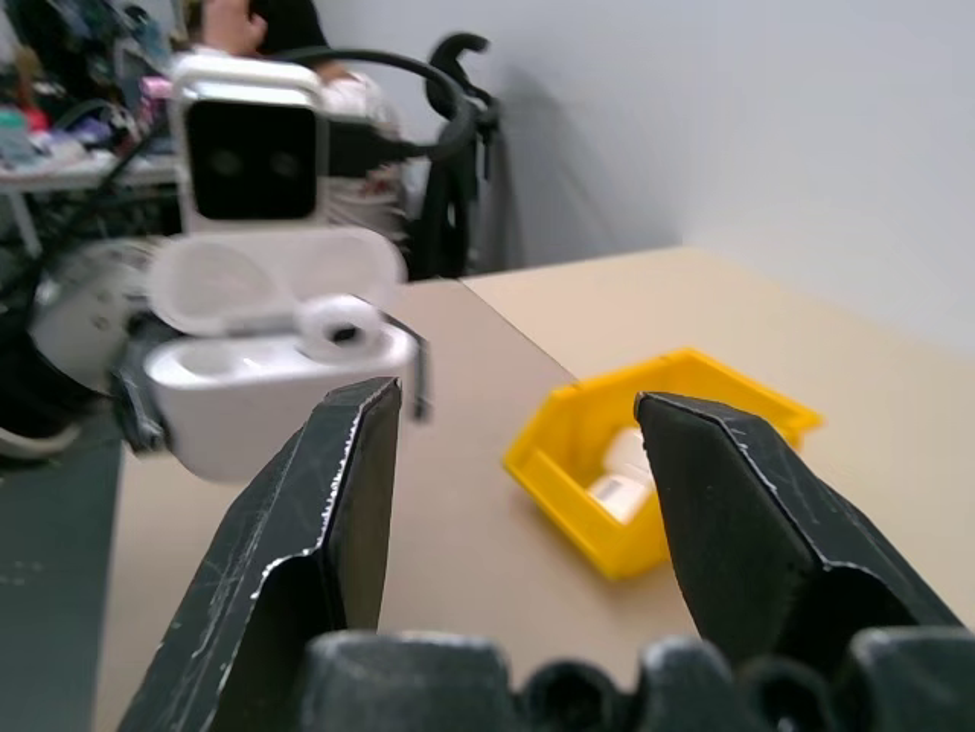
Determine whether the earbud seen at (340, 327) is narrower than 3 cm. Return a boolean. true
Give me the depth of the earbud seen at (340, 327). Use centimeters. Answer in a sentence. The earbud seen at (340, 327) lies at roughly 13.6 cm from the camera.
